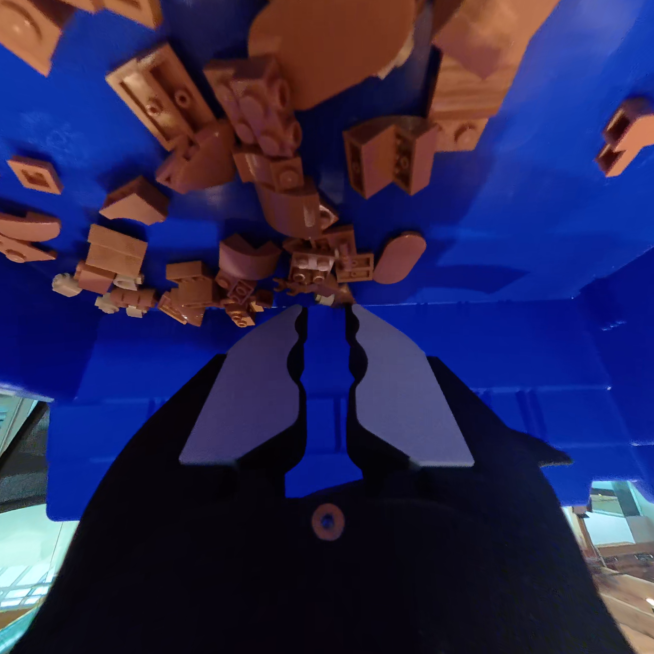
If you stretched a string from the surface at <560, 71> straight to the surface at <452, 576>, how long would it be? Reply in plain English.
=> About 10.3 centimeters, straight-line.
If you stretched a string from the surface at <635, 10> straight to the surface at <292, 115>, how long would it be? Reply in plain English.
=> About 6.8 centimeters, straight-line.
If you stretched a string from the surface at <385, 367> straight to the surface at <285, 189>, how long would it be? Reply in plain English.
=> About 6.0 centimeters, straight-line.
